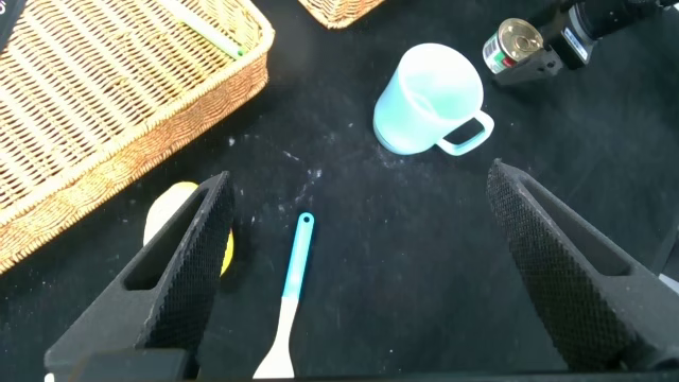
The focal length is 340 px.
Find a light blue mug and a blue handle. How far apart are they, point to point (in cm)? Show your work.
Light blue mug: pixel (449, 104), depth ≈ 33.2 cm
Blue handle: pixel (305, 223), depth ≈ 31.3 cm
Gap across the image ≈ 17.9 cm
Depth gap = 33.2 - 31.3 = 1.9 cm
Straight-line distance = √(gap across the image² + depth gap²) = √(17.9² + 1.9²) = 18.0 cm
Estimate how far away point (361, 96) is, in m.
0.385
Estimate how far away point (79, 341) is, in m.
0.065
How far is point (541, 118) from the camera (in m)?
0.436
